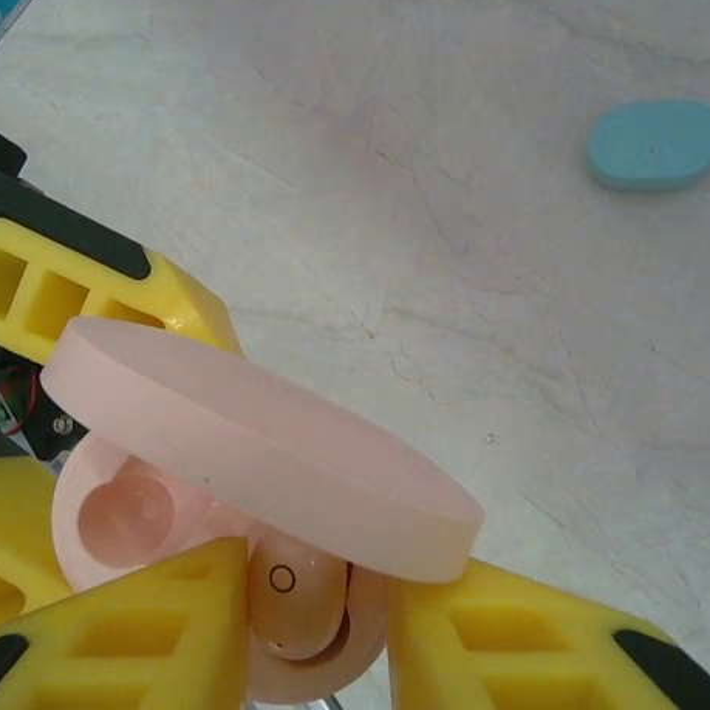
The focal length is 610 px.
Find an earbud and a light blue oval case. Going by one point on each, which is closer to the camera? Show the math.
Earbud: at (299, 585), depth ≈ 8.6 cm
Light blue oval case: at (648, 146), depth ≈ 29.7 cm
Depths: 8.6 < 29.7
Answer: earbud
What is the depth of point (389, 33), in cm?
38.4
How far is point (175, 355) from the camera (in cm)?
7.6
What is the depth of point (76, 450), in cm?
9.9
